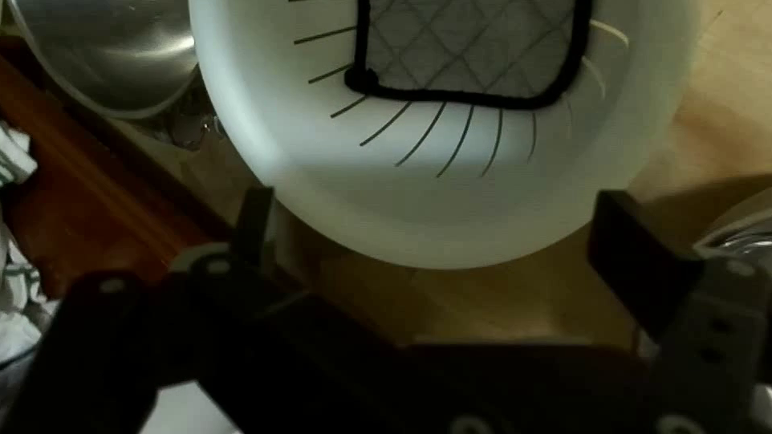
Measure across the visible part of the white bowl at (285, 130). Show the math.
Physical size ≈ 25.3 cm
Edges: (199, 62), (692, 62)
Size in pixels = 692 − 199 = 493 px
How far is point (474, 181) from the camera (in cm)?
34.3
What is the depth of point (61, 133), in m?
0.50
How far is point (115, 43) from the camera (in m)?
0.51
